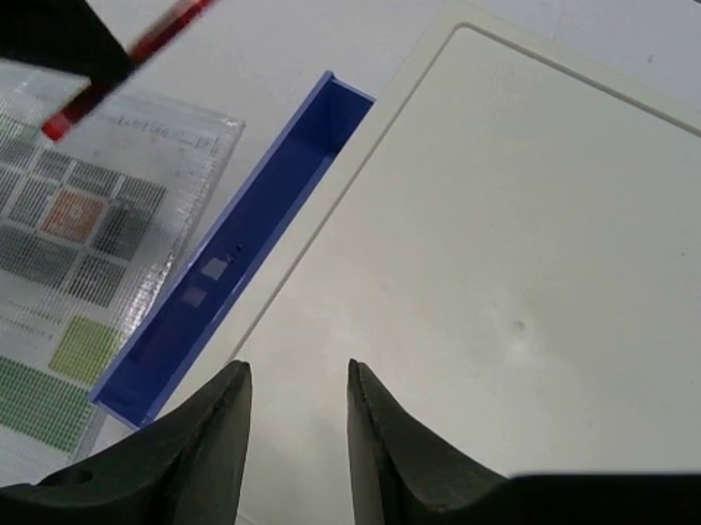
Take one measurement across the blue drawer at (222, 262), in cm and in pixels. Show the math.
Physical size ~ 22.0 cm
Edge pixels: (116, 416), (345, 85)
Size in pixels = sqrt((345 - 116)**2 + (416 - 85)**2) = 402 px
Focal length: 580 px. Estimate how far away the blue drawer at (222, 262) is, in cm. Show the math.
Depth = focal length * physical size / size in pixels = 580 * 22.0 / 402 = 31.7 cm
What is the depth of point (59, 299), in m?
0.371
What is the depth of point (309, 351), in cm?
19.7
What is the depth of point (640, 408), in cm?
18.8
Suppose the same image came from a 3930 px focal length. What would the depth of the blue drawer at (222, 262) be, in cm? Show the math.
Depth = focal length * physical size / size in pixels = 3930 * 22.0 / 402 = 215.1 cm
